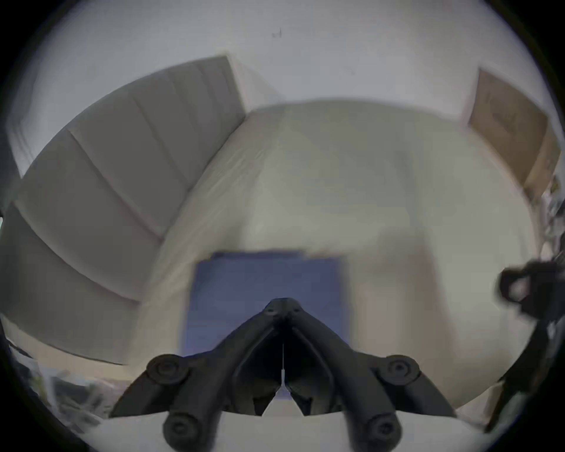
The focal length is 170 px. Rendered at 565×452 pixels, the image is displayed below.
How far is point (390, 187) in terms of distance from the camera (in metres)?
0.312

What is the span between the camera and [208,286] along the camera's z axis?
0.776 feet

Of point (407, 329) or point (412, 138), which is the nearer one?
point (407, 329)

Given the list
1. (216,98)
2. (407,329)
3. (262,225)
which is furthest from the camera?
(216,98)

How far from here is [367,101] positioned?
65.9 cm

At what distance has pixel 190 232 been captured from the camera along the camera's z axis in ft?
1.092

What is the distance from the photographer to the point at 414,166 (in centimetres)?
33.8

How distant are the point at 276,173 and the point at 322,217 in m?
0.173

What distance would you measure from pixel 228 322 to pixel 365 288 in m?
0.201

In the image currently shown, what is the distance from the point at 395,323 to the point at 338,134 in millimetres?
517

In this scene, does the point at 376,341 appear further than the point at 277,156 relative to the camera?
No

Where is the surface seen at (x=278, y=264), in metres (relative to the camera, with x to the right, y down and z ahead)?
(-0.006, 0.056, 0.245)

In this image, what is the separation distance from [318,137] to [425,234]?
39.6 cm

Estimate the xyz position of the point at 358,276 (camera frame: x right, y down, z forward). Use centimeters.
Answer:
(11.4, 7.4, 22.7)

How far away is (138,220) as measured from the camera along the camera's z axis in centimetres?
27.3

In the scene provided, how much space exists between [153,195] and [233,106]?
0.572m

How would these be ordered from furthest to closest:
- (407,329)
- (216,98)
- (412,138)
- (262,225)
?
(216,98)
(412,138)
(262,225)
(407,329)

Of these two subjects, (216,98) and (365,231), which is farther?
(216,98)

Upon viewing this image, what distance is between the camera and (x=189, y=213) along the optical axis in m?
0.371

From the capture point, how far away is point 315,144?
0.441m

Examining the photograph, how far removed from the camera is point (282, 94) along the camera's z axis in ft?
2.351

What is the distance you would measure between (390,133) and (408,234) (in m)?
0.409

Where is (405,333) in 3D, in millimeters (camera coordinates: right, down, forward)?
(175, 152, 164)
